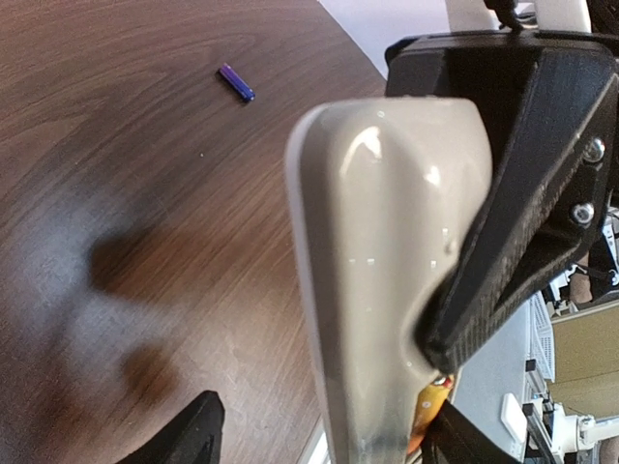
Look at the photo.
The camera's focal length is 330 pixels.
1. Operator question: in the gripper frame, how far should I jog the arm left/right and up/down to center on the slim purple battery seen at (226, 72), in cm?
Left 9 centimetres / up 12 centimetres.
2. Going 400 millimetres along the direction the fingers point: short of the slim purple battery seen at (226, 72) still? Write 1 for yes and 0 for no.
0
